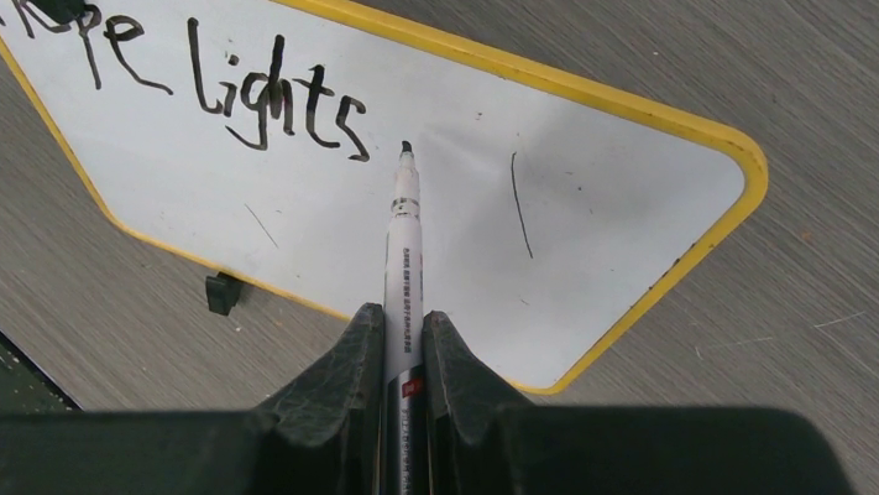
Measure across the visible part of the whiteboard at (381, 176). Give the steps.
Physical span ≈ 30.7 cm
Edge pixels: (1, 51), (682, 276)
Apparent span = √((682 − 1)² + (276 − 51)²) = 717 px
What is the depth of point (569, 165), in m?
0.19
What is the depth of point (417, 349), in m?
0.12
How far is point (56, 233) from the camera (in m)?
0.38
